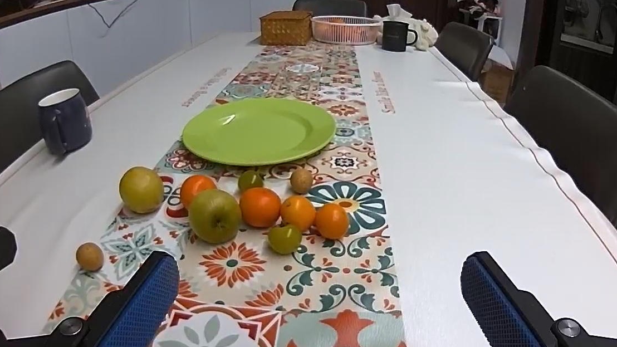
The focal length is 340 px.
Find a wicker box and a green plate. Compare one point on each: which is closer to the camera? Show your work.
Wicker box: at (279, 28), depth ≈ 108.3 cm
Green plate: at (254, 131), depth ≈ 49.9 cm
Depths: 49.9 < 108.3
Closer to the camera: green plate
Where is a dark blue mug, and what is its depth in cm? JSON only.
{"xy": [65, 126], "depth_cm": 42.1}
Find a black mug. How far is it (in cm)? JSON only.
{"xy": [393, 30], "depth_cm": 104.8}
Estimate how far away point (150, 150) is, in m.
0.454
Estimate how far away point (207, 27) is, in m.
2.097
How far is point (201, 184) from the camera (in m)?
0.327
